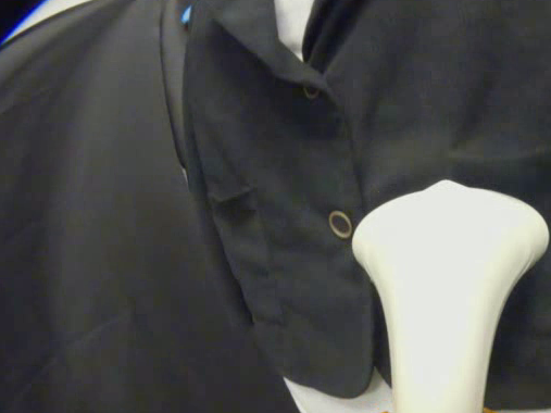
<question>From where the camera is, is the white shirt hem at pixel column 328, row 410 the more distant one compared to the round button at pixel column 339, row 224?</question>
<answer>Yes.</answer>
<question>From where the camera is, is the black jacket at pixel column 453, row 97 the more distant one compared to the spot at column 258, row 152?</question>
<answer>No.</answer>
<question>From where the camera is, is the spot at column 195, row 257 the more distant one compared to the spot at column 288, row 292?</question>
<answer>Yes.</answer>
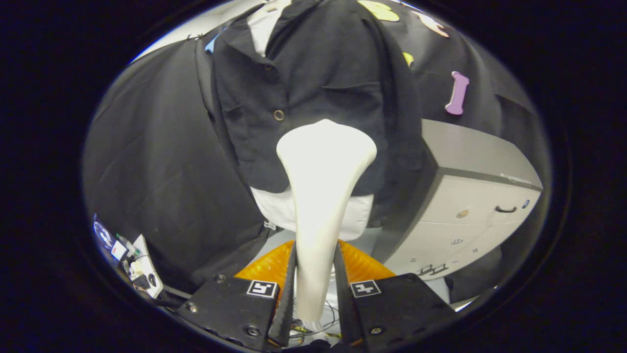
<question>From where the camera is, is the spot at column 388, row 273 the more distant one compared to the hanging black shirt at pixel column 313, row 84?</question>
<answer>No.</answer>
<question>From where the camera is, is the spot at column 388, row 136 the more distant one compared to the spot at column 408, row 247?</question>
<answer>No.</answer>
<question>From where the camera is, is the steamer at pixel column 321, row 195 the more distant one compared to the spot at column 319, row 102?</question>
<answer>No.</answer>
